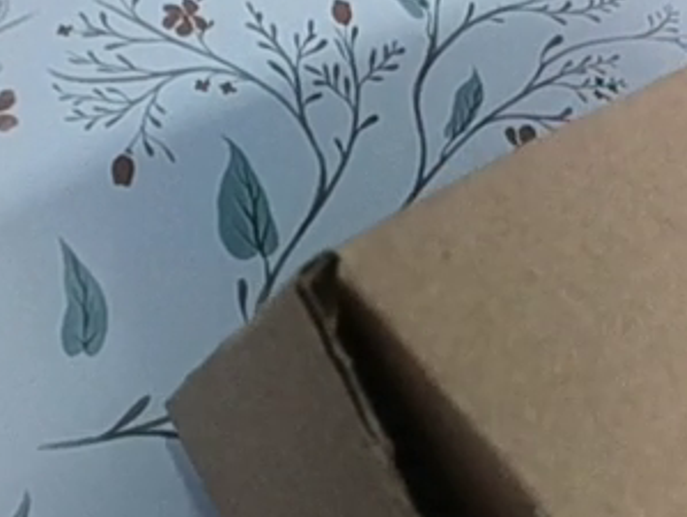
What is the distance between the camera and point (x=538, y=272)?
It's 0.064 m away.
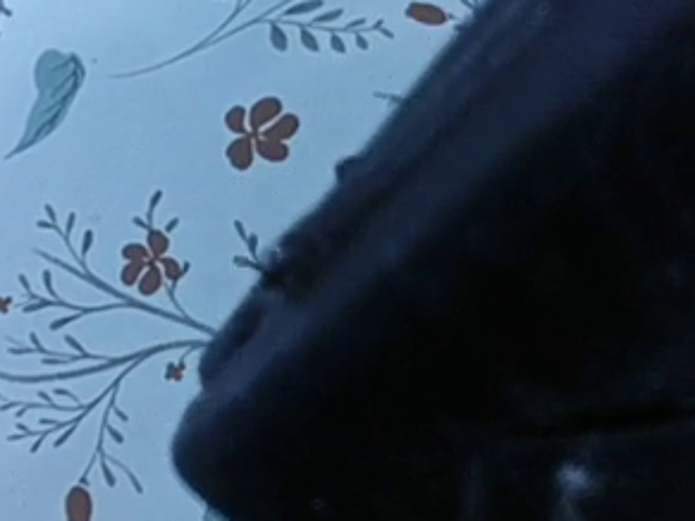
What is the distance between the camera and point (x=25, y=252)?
It's 0.161 m away.
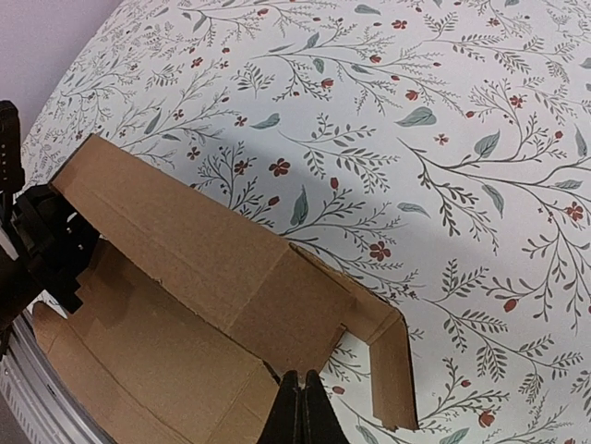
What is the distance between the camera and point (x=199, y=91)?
It's 0.315 m away.
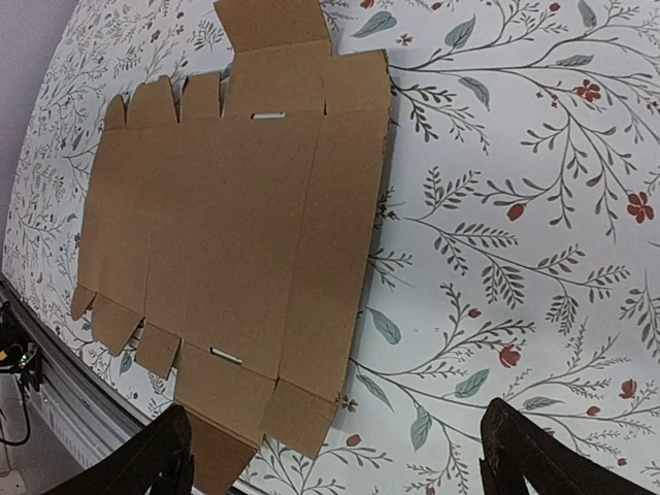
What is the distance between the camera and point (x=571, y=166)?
It's 0.164 m away.
